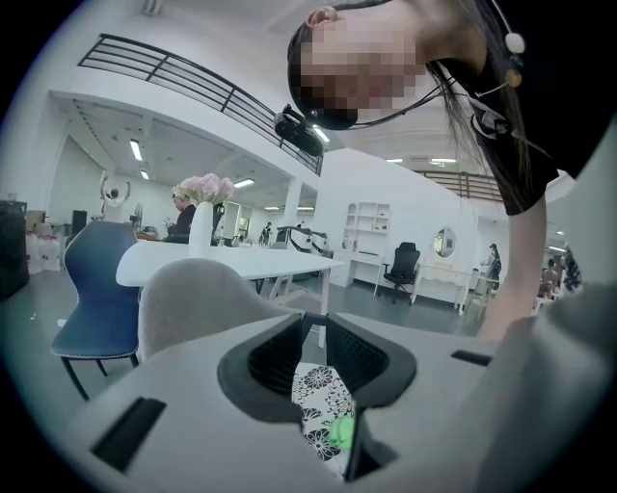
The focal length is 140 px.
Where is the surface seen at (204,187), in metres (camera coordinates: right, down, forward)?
(-0.324, -0.176, 0.373)

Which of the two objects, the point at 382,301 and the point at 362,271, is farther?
the point at 362,271

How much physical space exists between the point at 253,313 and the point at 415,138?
7.603m

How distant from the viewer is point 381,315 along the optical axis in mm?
1753

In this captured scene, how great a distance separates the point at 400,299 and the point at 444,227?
5.359ft

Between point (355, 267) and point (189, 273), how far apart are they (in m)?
3.074

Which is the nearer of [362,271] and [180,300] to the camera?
[180,300]

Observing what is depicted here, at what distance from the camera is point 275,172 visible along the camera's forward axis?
11.567 feet

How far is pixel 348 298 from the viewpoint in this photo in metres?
2.250

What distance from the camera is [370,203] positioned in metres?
2.914

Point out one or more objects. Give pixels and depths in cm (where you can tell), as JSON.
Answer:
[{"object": "blue chair", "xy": [97, 298]}, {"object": "cloth", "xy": [340, 429]}, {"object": "white table", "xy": [231, 259]}, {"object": "office chair", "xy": [406, 266], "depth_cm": 244.3}]

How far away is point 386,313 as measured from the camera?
71.44 inches

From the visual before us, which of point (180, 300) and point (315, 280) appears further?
point (315, 280)

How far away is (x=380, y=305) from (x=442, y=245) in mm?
1725

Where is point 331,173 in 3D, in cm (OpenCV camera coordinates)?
(55.6, -189.7, 364.7)

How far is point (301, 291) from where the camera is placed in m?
1.152

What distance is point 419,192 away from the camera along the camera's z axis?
246.5 cm

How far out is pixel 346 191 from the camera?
132.27 inches
